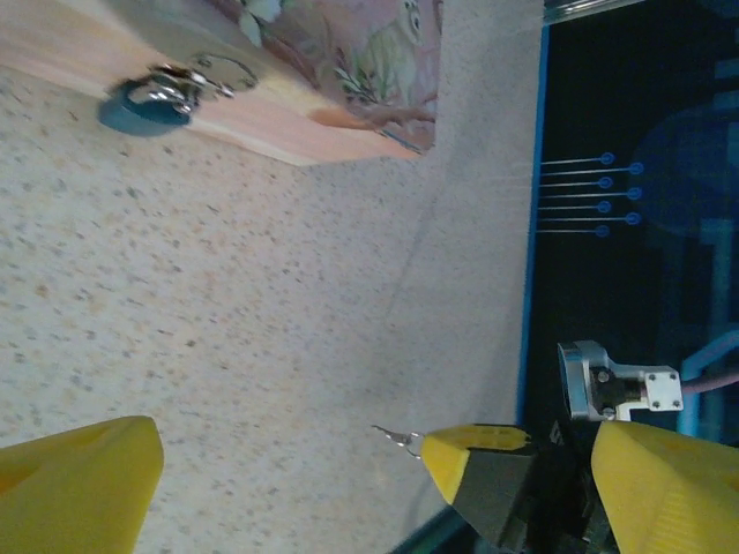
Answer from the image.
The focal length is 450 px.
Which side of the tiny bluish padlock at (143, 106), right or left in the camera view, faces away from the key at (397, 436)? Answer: Left.
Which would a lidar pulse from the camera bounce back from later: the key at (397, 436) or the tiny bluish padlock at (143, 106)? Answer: The key.
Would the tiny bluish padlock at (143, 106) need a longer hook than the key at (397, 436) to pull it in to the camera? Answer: No.
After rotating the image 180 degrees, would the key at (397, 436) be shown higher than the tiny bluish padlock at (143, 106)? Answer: Yes.
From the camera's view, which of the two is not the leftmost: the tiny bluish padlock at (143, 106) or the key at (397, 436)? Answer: The key.
